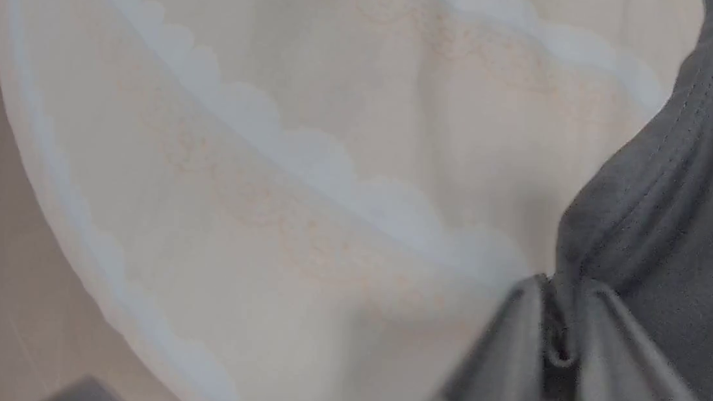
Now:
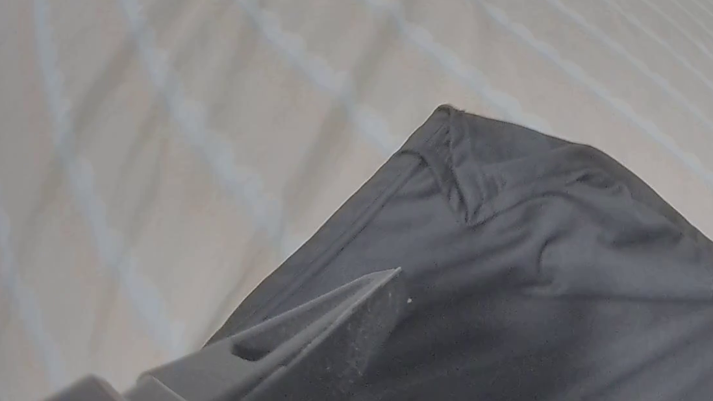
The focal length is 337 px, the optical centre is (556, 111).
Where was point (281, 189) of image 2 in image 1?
out of view
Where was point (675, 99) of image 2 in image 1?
out of view
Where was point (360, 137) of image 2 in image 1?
out of view
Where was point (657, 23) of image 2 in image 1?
out of view
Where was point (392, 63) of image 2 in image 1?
out of view
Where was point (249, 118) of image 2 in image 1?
out of view
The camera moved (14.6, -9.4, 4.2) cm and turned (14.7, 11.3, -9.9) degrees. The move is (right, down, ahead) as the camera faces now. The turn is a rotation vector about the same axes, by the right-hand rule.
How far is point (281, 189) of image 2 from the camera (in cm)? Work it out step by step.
In image 1: out of view, so can't triangulate
Depth by eye ≈ 13.9 cm
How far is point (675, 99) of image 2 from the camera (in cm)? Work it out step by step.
In image 1: out of view, so can't triangulate
Depth by eye ≈ 35.3 cm
